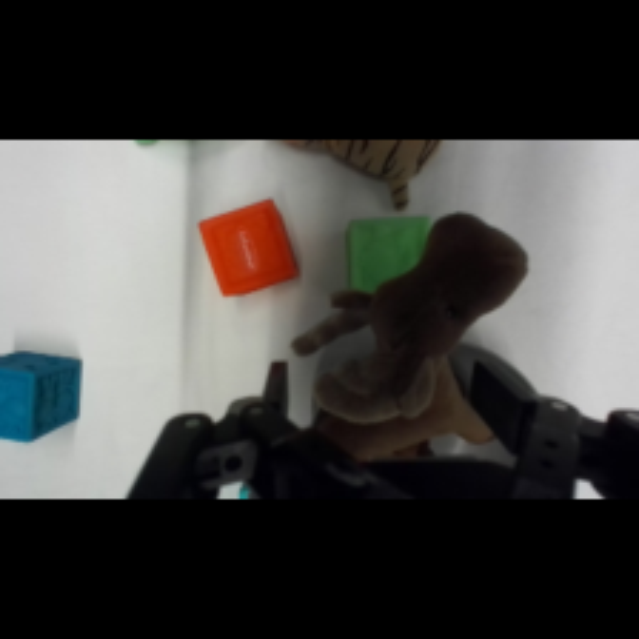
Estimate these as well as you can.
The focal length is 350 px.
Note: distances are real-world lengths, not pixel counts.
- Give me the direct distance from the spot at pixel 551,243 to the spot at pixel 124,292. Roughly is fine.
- 36 cm
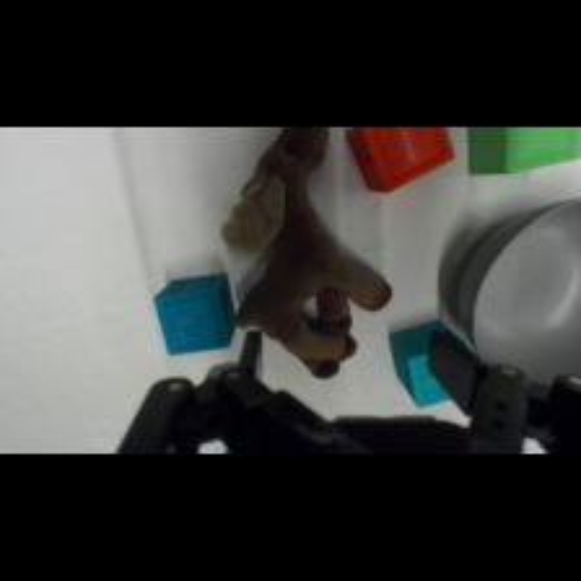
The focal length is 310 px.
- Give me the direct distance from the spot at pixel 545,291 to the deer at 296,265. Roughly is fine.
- 26 cm
